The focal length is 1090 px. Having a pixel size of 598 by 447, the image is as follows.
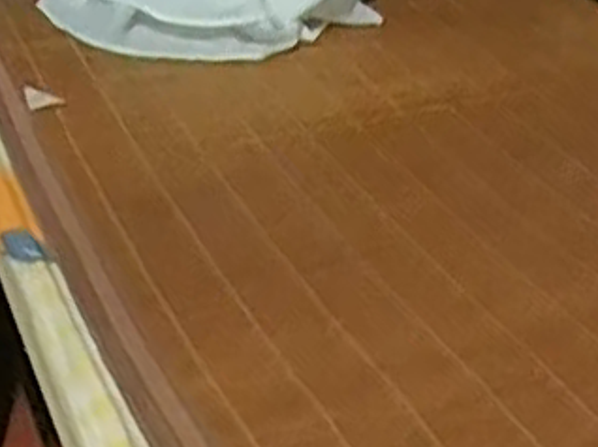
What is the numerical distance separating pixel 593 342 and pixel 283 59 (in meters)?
0.48

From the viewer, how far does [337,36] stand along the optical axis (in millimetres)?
1138

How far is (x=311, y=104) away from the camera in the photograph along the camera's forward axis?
3.271 feet

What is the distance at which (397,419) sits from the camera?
0.66 meters

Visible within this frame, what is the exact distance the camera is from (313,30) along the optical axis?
1128 mm

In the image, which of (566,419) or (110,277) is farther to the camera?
(110,277)

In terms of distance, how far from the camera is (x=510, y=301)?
768mm

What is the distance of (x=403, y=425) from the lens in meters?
0.65

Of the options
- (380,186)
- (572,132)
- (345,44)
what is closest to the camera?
(380,186)

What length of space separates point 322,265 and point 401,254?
0.06 meters

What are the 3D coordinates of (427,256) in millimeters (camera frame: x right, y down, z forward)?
(96, 24, 808)

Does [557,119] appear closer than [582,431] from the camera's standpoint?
No

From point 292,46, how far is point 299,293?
40.8cm

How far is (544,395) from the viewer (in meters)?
0.69

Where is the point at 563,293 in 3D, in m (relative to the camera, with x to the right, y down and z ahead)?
(0.190, 0.051, 0.777)

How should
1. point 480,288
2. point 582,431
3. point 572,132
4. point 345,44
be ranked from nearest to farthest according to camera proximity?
point 582,431, point 480,288, point 572,132, point 345,44

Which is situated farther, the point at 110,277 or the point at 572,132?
the point at 572,132

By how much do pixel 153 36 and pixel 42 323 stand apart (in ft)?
1.49

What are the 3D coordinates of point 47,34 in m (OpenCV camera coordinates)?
(-0.252, -0.190, 1.101)

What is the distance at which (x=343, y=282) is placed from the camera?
777 mm

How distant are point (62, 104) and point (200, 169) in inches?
6.71

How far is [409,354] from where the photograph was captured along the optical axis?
28.05 inches

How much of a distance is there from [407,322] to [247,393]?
0.427 ft
